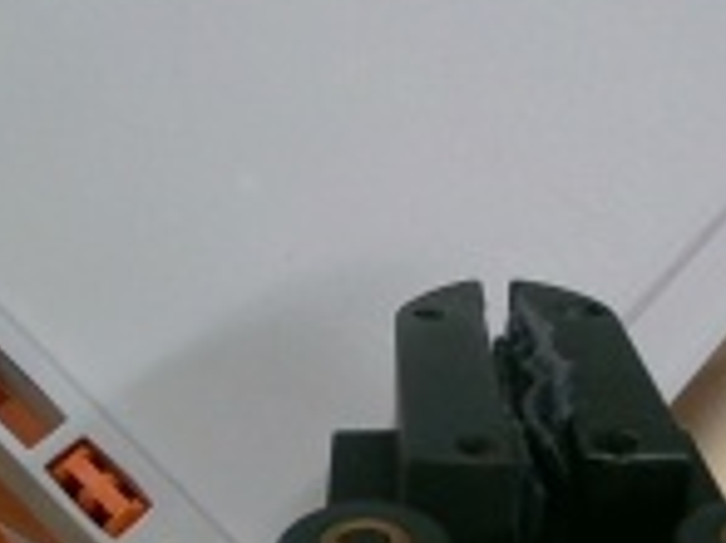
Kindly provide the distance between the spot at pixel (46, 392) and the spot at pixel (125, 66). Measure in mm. about 45 mm
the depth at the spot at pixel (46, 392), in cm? about 10.3 cm
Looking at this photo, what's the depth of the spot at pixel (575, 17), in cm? about 14.8 cm
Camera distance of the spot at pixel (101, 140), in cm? about 12.6 cm
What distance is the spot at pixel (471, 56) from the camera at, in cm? about 14.2 cm
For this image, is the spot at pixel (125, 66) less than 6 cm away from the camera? no
